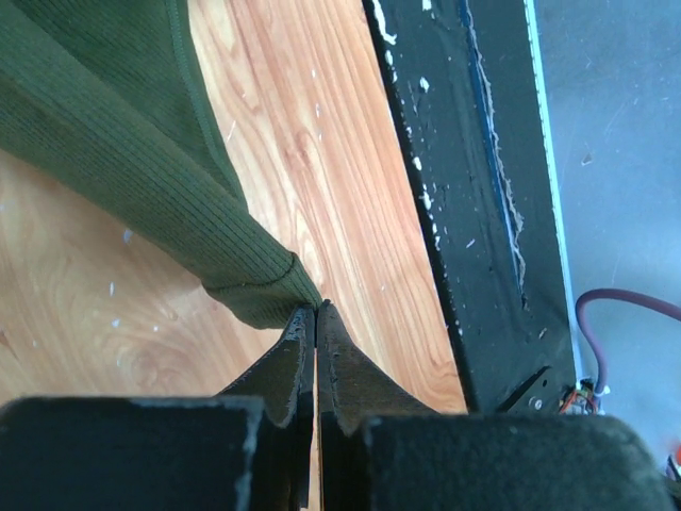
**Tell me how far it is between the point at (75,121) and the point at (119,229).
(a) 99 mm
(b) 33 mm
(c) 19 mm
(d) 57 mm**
(d)

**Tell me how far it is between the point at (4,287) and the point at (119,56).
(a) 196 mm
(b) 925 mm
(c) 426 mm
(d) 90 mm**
(d)

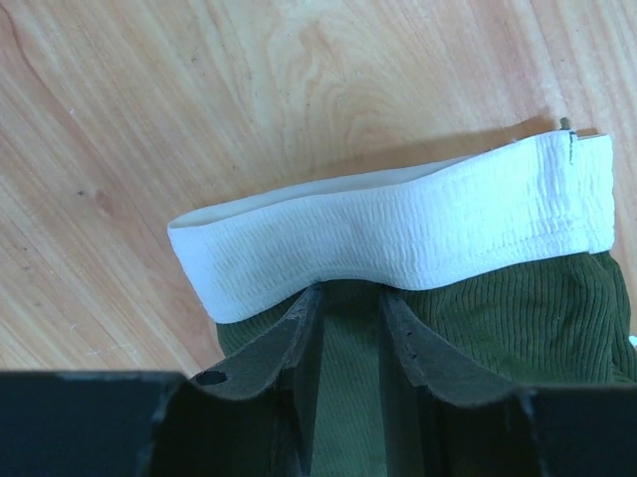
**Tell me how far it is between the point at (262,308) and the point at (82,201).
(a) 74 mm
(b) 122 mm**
(a)

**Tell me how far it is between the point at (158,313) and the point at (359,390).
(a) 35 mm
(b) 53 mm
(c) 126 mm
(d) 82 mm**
(d)

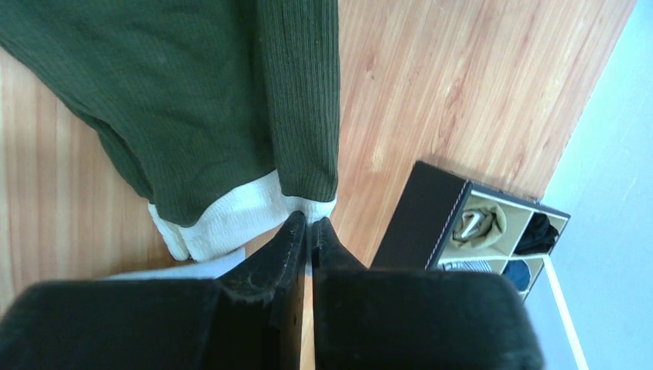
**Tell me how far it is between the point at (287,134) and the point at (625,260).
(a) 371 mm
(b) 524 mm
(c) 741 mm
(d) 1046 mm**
(b)

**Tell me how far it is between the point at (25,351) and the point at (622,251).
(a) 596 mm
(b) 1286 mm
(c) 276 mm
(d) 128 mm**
(a)

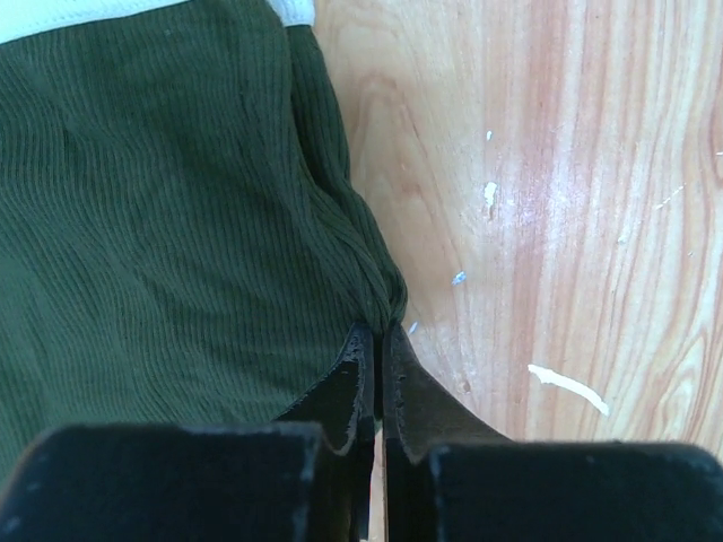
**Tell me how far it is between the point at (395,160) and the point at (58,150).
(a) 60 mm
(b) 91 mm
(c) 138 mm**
(b)

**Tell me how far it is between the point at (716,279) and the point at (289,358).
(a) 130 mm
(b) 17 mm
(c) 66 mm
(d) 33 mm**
(a)

